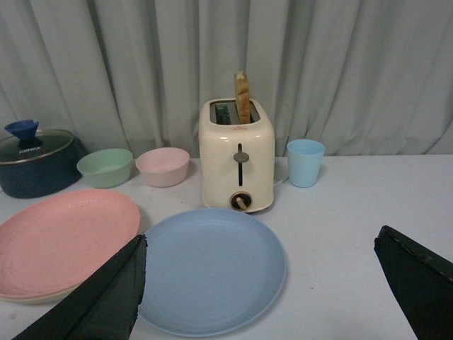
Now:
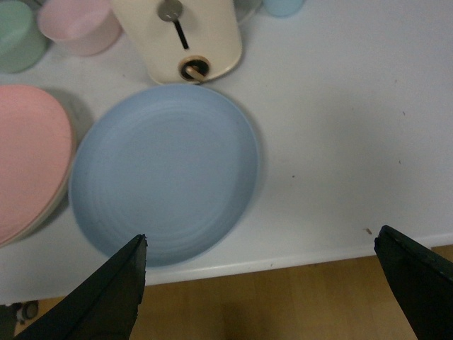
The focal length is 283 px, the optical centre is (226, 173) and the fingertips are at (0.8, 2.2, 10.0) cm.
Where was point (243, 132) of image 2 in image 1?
[272, 250]
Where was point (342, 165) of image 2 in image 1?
[354, 286]
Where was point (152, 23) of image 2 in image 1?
[225, 163]
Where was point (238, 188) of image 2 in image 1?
[265, 288]
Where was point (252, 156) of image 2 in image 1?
[279, 268]
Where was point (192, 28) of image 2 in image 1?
[248, 173]
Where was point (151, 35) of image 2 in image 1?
[220, 172]
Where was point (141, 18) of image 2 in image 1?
[220, 159]
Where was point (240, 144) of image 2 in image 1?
[269, 256]
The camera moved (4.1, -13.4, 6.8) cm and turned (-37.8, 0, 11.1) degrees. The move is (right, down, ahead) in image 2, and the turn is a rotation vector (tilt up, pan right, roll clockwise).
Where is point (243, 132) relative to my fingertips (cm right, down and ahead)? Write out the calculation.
Match in image 1: (272, 250)
Lens distortion: small
Corrected for the turn = (272, 250) rotated by (37.8, 0, -11.1) degrees = (270, 45)
Disparity in y = 45 - 132 = -87 px
Pixels from centre = 45 - 173 = -128 px
Depth = (focal length · move down - pixels from centre · move ahead) / disparity = (283 · (-13.4) - (-128) · 6.8) / (-87) = (-3792.2 - (-870.4)) / (-87) = -2921.8 / (-87) = 33.6 cm
Right of the camera = (x - centre x) · depth / focal length = (243 - 226) · 33.6 / 283 = 2.0 cm
Down from the camera = (y - centre y) · depth / focal length = (132 - 173) · 33.6 / 283 = -4.9 cm
From the fingertips = (right, down, depth) - fingertips = (2.0, -4.9, 33.6) - (0.8, 2.2, 10.0) = (1.2, -7.1, 23.6) cm
Would the fingertips close on that exact spot? no
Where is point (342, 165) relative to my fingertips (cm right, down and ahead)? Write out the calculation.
Match in image 1: (354, 286)
Lens distortion: small
Corrected for the turn = (354, 286) rotated by (37.8, 0, -11.1) degrees = (354, 66)
Disparity in y = 66 - 165 = -99 px
Pixels from centre = 66 - 173 = -107 px
Depth = (focal length · move down - pixels from centre · move ahead) / disparity = (283 · (-13.4) - (-107) · 6.8) / (-99) = (-3792.2 - (-727.6)) / (-99) = -3064.6 / (-99) = 31.0 cm
Right of the camera = (x - centre x) · depth / focal length = (342 - 226) · 31.0 / 283 = 12.7 cm
Down from the camera = (y - centre y) · depth / focal length = (165 - 173) · 31.0 / 283 = -0.9 cm
From the fingertips = (right, down, depth) - fingertips = (12.7, -0.9, 31.0) - (0.8, 2.2, 10.0) = (11.9, -3.1, 21.0) cm
Would the fingertips close on that exact spot? no
